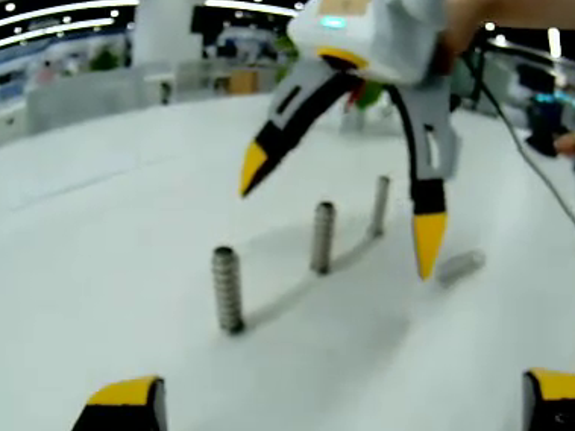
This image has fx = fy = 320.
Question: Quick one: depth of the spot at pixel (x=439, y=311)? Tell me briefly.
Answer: It's 20.5cm away.

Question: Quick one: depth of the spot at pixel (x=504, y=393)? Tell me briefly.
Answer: It's 13.6cm away.

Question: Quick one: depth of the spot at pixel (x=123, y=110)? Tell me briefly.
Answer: It's 92.2cm away.

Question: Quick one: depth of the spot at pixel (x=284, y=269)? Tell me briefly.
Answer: It's 25.0cm away.

